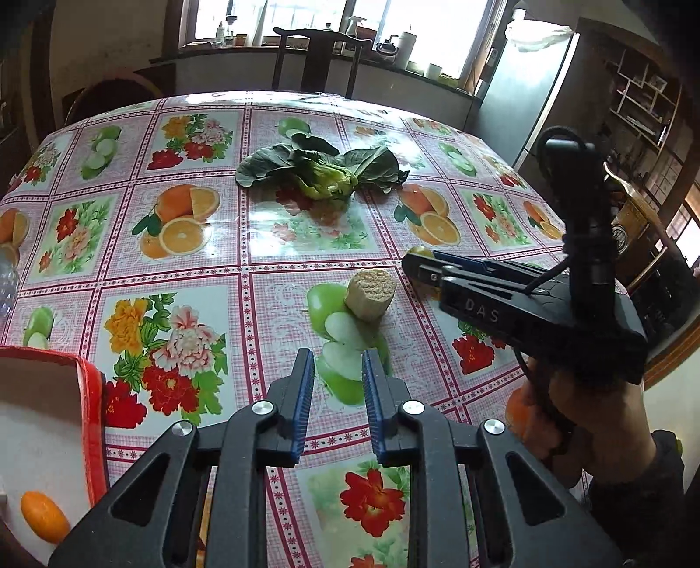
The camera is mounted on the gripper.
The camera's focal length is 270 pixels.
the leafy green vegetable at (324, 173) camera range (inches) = 9.0
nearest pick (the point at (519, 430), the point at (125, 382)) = point at (125, 382)
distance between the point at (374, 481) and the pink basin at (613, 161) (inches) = not visible
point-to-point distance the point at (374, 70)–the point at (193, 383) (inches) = 60.7
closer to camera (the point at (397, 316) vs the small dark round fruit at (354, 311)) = small dark round fruit not visible
